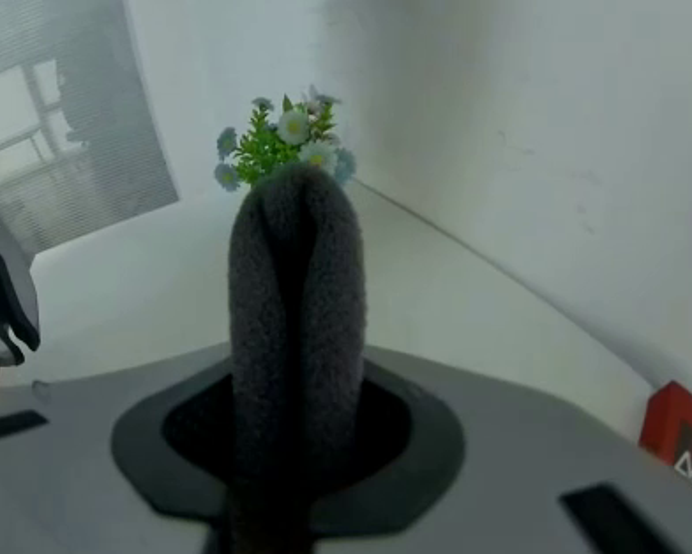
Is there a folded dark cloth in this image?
Yes
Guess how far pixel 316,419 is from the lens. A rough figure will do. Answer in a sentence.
In this image, the depth of pixel 316,419 is roughly 74 mm.
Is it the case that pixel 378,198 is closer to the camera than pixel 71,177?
Yes
